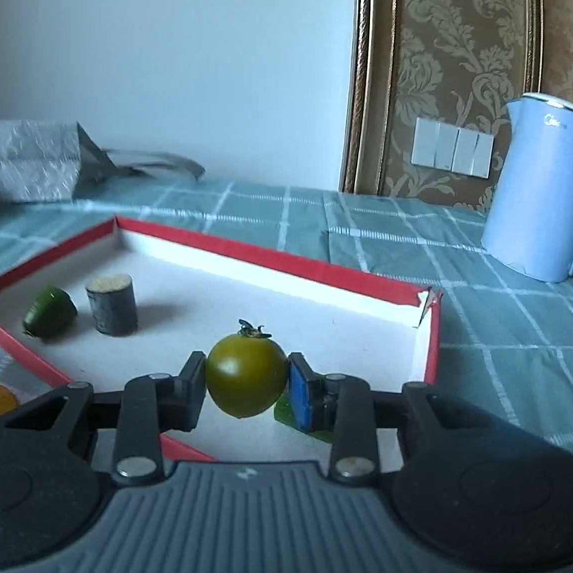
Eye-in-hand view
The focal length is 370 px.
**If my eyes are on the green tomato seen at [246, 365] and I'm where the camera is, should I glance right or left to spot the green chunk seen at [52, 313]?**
Left

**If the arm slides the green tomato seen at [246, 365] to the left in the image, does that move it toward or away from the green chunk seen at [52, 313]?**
Toward

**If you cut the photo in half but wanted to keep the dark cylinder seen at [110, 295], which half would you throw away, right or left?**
Right

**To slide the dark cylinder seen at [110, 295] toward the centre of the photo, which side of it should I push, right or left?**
Left

